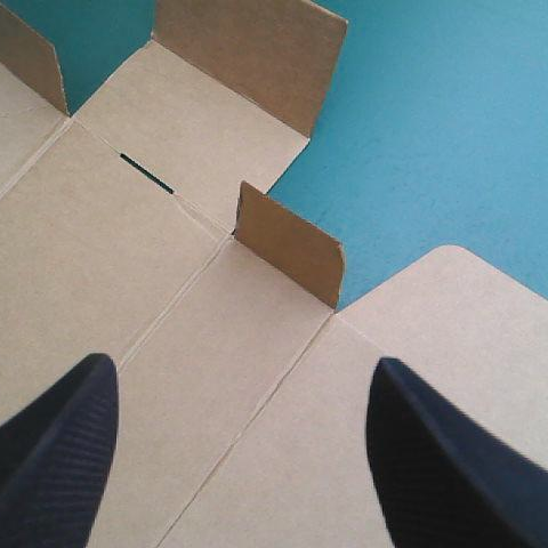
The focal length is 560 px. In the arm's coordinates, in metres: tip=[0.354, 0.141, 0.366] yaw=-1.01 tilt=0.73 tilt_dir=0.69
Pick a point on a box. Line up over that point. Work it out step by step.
Box: at (45, 264)
Where the gripper would land: (278, 443)
Offset right in the image ≈ -0.183 m
Offset up in the image ≈ 0.130 m
Image right, in the arm's axes = (cos(yaw), sin(yaw)) = (cos(-1.01), sin(-1.01)) = (0.532, -0.847)
Image up, in the arm's axes = (-sin(yaw), cos(yaw)) = (0.847, 0.532)
Move = offset right * image right + offset up * image up = -0.183 * (0.532, -0.847) + 0.130 * (0.847, 0.532) = (0.013, 0.224) m
Target = tip + move = (0.354, 0.141) + (0.013, 0.224) = (0.367, 0.365) m
Length of the move = sqrt(0.013^2 + 0.224^2) = 0.224 m
Already lined up (within 0.02 m)? 0.224 >= 0.02, so no
